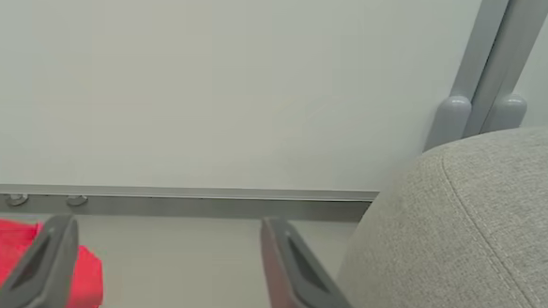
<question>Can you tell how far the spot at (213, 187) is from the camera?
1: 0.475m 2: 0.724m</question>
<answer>2</answer>
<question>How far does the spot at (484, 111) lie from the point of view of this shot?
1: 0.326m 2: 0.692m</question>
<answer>2</answer>
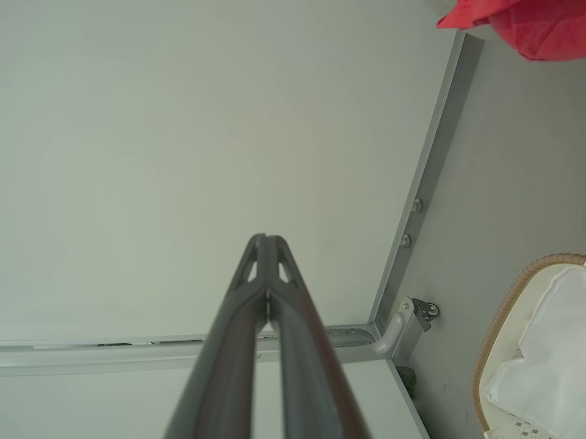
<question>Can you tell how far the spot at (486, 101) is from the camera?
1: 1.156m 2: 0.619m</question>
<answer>2</answer>
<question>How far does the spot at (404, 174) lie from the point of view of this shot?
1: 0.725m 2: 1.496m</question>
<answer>1</answer>
